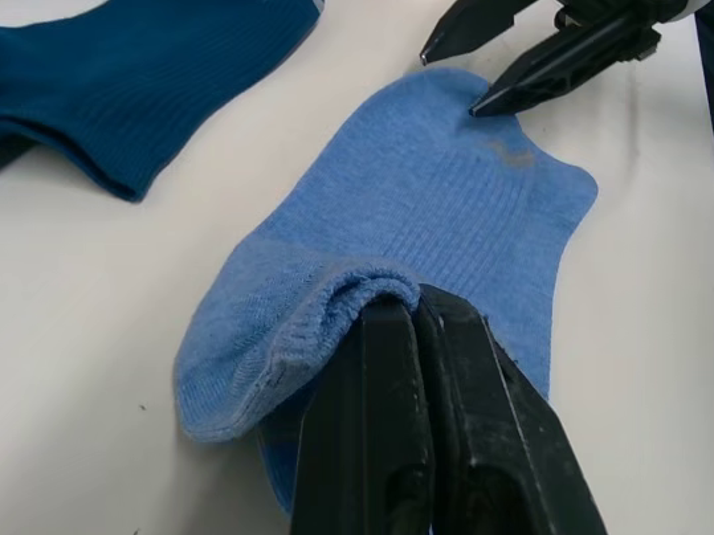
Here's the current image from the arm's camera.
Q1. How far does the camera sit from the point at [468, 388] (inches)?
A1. About 2.5 in.

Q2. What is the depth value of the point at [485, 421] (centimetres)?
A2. It's roughly 6.1 cm from the lens.

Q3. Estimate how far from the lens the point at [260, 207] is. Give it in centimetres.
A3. About 18.5 cm from the camera.

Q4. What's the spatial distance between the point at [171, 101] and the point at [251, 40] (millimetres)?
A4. 63 mm or so.

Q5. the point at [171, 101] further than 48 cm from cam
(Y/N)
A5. N

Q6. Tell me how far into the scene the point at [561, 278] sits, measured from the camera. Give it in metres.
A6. The depth is 0.197 m.

